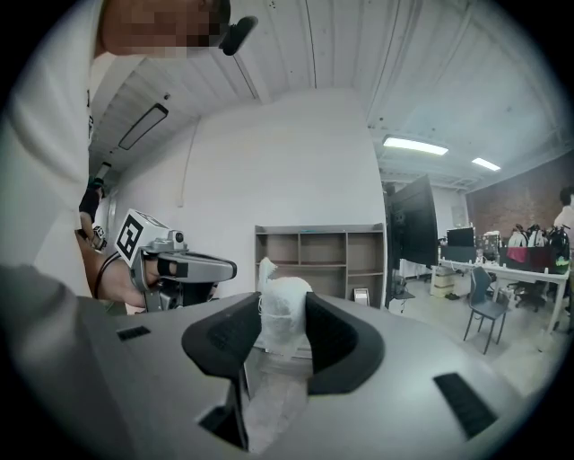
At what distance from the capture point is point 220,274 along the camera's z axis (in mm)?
158

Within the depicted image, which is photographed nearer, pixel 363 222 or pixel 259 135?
pixel 363 222

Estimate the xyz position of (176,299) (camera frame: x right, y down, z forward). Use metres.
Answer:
(-0.177, 0.112, 0.160)

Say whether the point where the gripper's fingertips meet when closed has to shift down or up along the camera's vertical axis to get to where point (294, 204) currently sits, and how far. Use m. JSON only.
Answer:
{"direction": "up", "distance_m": 0.239}

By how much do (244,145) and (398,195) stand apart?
1.654 metres

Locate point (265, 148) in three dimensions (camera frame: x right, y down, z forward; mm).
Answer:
(-215, -731, 1125)

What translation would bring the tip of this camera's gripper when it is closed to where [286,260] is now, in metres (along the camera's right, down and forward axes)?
(-0.015, 0.197, 0.911)

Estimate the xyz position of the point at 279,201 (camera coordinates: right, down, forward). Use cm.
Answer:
(-8.0, -21.2, 105.9)

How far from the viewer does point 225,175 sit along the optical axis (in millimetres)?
1175

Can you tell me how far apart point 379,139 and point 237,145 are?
2.076 meters

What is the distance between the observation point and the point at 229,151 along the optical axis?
1.199 m

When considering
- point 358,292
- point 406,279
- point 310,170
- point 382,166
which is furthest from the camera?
point 406,279

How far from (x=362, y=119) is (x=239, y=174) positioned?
1298 mm

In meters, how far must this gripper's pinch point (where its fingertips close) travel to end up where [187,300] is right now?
0.180

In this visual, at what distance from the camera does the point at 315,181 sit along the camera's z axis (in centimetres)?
102.2

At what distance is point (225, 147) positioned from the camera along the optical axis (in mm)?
1213

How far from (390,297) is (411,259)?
0.494 meters

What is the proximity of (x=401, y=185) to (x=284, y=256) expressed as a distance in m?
3.997

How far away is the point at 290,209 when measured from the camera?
1038 millimetres

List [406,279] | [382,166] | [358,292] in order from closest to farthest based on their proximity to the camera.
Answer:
1. [358,292]
2. [382,166]
3. [406,279]

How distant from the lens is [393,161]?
87.07 inches

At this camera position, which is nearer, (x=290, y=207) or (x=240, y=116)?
(x=290, y=207)

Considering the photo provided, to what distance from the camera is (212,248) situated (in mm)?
1137

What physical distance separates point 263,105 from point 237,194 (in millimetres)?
1096

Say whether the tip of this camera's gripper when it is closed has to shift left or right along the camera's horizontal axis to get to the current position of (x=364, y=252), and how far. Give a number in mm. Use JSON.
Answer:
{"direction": "right", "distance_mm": 565}

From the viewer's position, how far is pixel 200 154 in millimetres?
1277
